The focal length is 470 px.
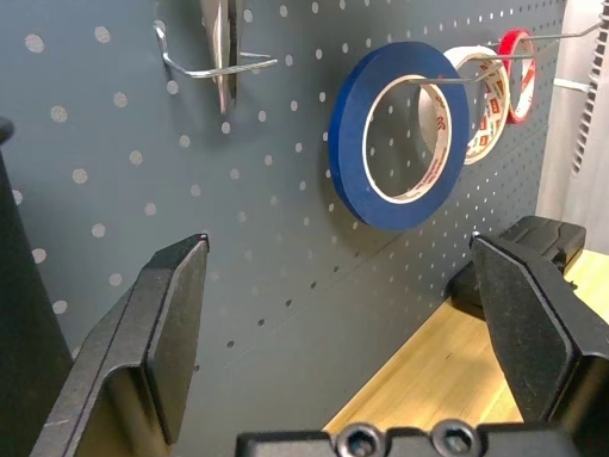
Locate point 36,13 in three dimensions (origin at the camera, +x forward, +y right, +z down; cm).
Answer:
(16.9, -9.4, -7.6)

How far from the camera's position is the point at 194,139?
23.0 cm

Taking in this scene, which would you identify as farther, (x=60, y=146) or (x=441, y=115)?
(x=441, y=115)

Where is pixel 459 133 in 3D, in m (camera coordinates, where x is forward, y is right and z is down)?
(0.376, 0.127, -0.078)

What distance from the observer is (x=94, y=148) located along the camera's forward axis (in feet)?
0.637

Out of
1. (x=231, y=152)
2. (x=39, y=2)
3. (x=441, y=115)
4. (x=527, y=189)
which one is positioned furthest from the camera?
(x=527, y=189)

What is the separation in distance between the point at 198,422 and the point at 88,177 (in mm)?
159

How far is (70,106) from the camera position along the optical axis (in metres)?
0.184

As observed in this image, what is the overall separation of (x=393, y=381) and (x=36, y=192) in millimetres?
347

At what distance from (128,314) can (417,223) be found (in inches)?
12.12

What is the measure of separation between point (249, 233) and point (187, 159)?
0.061m

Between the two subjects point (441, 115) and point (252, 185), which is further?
point (441, 115)

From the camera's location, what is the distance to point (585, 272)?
0.611m

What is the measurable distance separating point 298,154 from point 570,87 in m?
0.671

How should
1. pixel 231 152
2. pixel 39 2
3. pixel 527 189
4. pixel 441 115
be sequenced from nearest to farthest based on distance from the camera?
1. pixel 39 2
2. pixel 231 152
3. pixel 441 115
4. pixel 527 189

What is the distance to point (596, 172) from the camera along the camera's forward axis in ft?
2.653

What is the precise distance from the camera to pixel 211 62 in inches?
8.96

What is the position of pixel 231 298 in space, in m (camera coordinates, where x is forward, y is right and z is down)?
(0.272, -0.042, 0.041)

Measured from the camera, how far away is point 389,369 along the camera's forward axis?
0.442 meters

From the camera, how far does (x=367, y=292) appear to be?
0.391 meters

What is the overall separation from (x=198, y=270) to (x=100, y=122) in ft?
0.358

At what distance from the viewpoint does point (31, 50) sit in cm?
17.0

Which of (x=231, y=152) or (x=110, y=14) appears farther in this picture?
(x=231, y=152)
